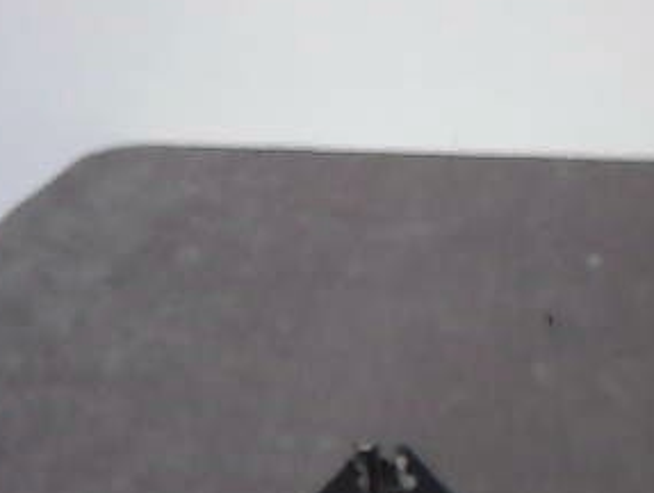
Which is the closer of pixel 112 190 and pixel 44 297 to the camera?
pixel 44 297

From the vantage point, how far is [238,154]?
0.786 metres

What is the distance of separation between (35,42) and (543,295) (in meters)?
0.445

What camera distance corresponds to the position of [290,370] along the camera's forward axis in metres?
0.475

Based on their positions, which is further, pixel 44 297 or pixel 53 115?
pixel 53 115

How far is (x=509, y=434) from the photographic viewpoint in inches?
16.54

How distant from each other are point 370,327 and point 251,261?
10.8 centimetres

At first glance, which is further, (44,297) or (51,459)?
(44,297)

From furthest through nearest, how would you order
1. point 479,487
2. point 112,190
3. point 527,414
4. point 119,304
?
point 112,190 > point 119,304 > point 527,414 > point 479,487

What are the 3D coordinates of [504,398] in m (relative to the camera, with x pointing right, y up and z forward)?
(0.078, -0.066, 0.447)

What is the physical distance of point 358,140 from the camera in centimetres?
76.6

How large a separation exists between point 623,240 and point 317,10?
0.276 m

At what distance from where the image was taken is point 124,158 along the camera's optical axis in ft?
2.597

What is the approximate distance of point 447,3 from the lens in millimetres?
721

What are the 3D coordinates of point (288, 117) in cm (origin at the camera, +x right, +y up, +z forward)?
(-2.8, 9.5, 76.8)

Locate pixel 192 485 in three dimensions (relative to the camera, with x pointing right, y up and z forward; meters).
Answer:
(-0.051, -0.091, 0.396)

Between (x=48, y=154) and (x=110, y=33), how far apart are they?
0.358 feet

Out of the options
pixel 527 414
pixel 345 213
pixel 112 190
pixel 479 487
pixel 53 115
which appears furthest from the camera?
pixel 53 115

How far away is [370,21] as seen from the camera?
0.735 meters

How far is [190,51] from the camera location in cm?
76.4

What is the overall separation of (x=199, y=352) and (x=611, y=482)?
7.94 inches

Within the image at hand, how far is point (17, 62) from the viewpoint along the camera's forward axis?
791 millimetres

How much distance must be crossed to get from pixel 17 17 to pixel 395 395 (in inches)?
18.79
